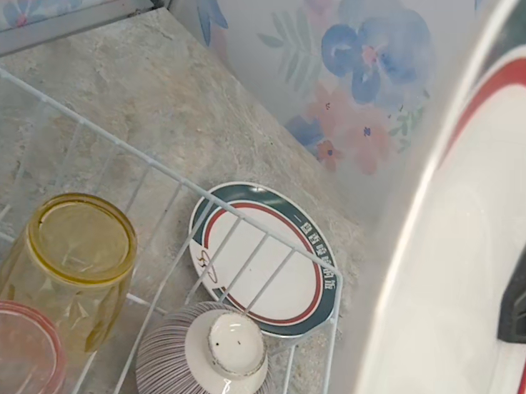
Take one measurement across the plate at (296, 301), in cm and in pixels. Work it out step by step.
True span: about 17.8 cm
Edges: (195, 208), (334, 306)
Span in pixels = sqrt((334 - 195)^2 + (306 - 208)^2) = 170 px
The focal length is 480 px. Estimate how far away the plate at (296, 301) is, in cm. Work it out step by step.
Depth = focal length * true span / span in pixels = 480 * 17.8 / 170 = 50.3 cm
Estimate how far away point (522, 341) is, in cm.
16.2
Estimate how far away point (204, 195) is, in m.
0.480
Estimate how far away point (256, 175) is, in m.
0.589
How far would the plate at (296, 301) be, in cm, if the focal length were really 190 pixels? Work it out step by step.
Depth = focal length * true span / span in pixels = 190 * 17.8 / 170 = 19.9 cm
